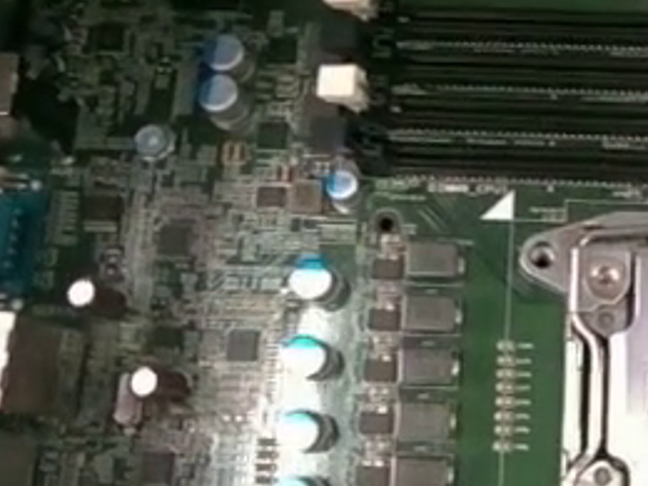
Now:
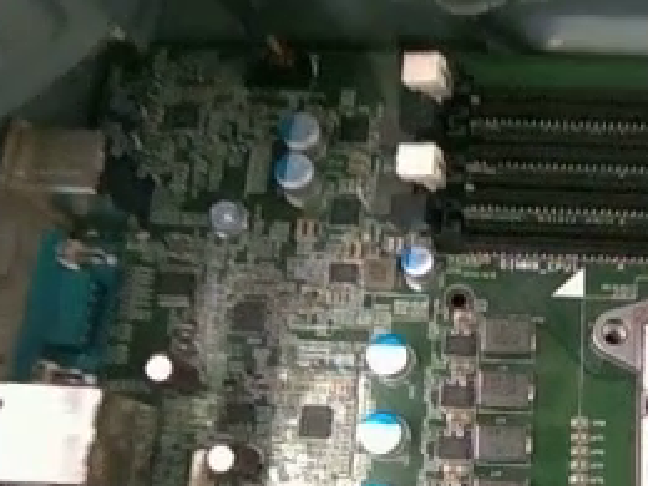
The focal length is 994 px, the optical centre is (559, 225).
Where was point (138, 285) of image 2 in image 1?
[64, 210]
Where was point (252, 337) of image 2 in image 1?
[180, 262]
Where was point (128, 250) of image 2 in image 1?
[53, 175]
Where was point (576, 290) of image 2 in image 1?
[505, 213]
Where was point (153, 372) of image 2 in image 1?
[75, 297]
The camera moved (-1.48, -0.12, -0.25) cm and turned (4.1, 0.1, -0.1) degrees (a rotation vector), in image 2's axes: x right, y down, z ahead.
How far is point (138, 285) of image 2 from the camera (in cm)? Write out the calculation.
Same point in image 1: (64, 210)
Lens distortion: small
Without the rotation = (64, 210) rotated by (-4.1, -0.1, 0.1) degrees = (61, 280)
Shift in x = 61 − 138 = -77 px
Pixels from centre = 61 − 559 = -498 px
Depth = (focal length × move right − pixels from centre × move ahead) / shift = (994 × (-1.48) − (-498) × (-0.25)) / (-77) = (-1471.12 − 124.5) / (-77) = -1595.62 / (-77) = 20.7 cm
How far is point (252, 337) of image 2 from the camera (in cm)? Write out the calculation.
Same point in image 1: (180, 262)
Lens distortion: small
Without the rotation = (180, 262) rotated by (-4.1, -0.1, 0.1) degrees = (176, 333)
Shift in x = 176 − 252 = -76 px
Pixels from centre = 176 − 559 = -383 px
Depth = (focal length × move right − pixels from centre × move ahead) / shift = (994 × (-1.48) − (-383) × (-0.25)) / (-76) = (-1471.12 − 95.75) / (-76) = -1566.87 / (-76) = 20.6 cm
